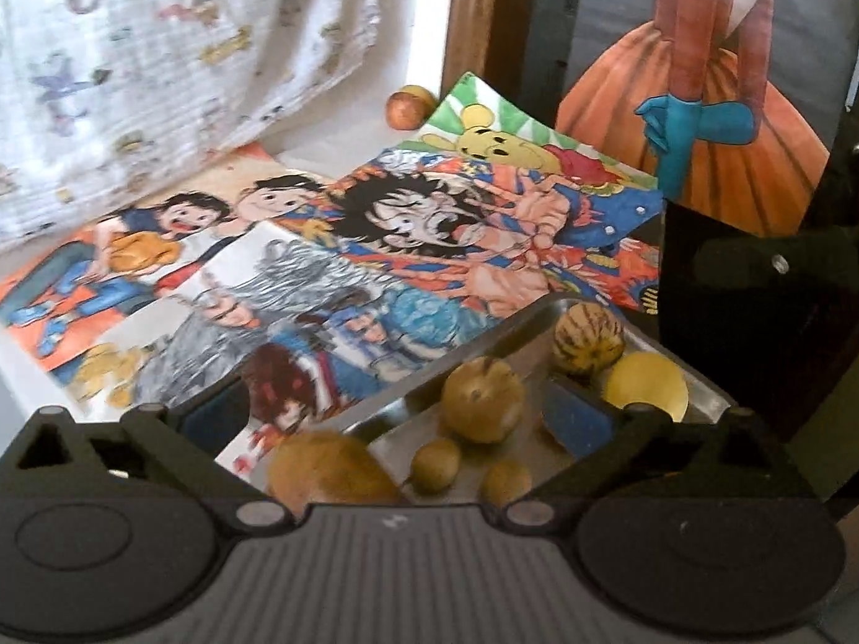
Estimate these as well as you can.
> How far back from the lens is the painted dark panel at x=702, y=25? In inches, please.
Roughly 24.8 in from the viewpoint.
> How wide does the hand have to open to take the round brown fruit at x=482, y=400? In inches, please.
roughly 1.9 in
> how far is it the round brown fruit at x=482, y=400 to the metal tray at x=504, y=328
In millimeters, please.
Approximately 88 mm.
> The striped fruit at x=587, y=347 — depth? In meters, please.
The depth is 0.288 m.
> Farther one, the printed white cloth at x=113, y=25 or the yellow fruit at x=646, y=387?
Probably the printed white cloth.
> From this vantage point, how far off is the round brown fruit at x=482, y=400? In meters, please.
Looks like 0.246 m.
